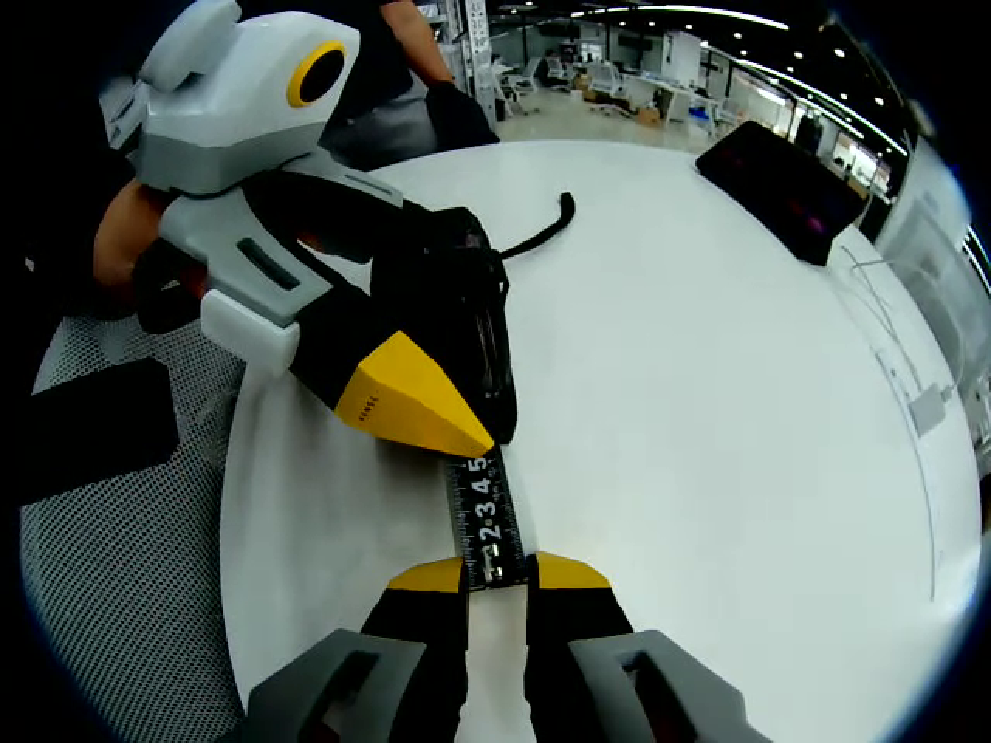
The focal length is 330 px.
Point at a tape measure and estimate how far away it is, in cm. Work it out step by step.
Pixel: (483, 517)
Endpoints: (454, 527), (515, 514)
Apparent span = √((515 − 454)² + (527 − 514)²) = 62 px
Actual span ≈ 2.3 cm
Distance from the camera = focal length × actual span ÷ apparent span = 330 × 2.3 ÷ 62 = 12.2 cm
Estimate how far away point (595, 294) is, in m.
0.20
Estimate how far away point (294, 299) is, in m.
0.08
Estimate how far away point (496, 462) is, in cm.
12.4
